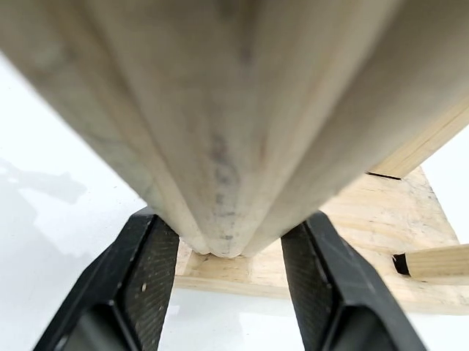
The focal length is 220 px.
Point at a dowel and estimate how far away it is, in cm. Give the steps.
Location: (433, 263)
Edges: (430, 248), (430, 282)
Size in pixels = 282 - 248 = 34 px
True size ~ 2.1 cm
Depth = focal length * true size / size in pixels = 220 * 2.1 / 34 = 13.6 cm
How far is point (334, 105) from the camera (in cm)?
3.5
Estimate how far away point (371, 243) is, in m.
0.15
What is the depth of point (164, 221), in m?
0.07
